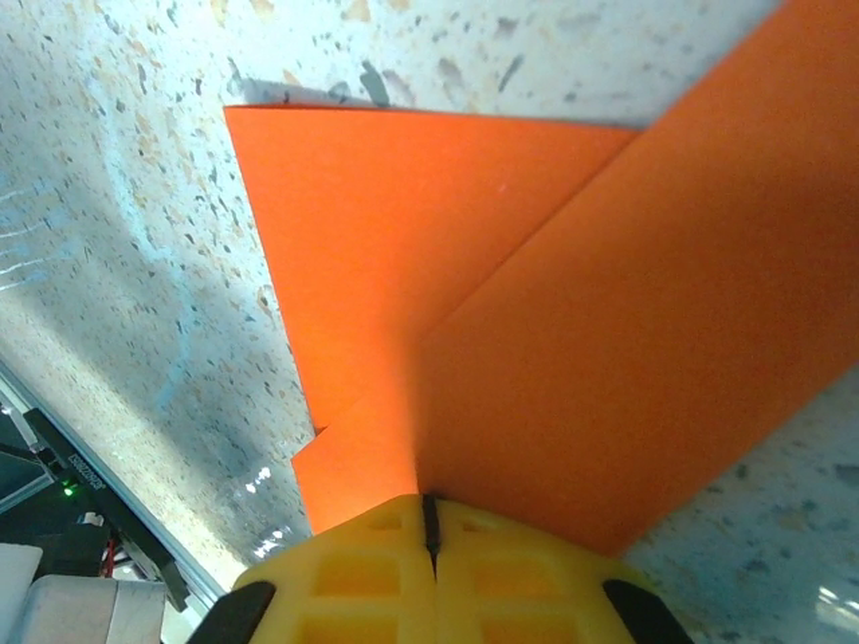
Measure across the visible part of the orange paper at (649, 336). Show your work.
Physical span ≈ 2.9 cm
Edges: (547, 222), (749, 447)
Span in the image = √((749 - 547)² + (447 - 222)²) = 302 px
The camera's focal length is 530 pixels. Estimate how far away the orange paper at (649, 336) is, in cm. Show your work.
Depth = focal length × physical span / span in the image = 530 × 2.9 / 302 = 5.1 cm
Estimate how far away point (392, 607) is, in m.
0.058
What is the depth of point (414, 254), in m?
0.067
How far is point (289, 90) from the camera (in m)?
0.067
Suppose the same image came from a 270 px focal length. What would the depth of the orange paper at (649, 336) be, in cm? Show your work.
Depth = focal length × physical span / span in the image = 270 × 2.9 / 302 = 2.6 cm
